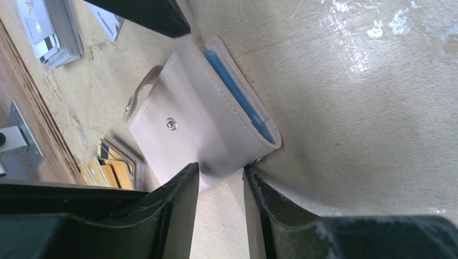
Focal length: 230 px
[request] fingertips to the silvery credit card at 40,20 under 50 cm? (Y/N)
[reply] Y.
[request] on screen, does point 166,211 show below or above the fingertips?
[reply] Below.
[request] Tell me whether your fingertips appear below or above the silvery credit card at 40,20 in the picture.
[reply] Below.
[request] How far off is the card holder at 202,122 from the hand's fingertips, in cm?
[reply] 3.3 cm.
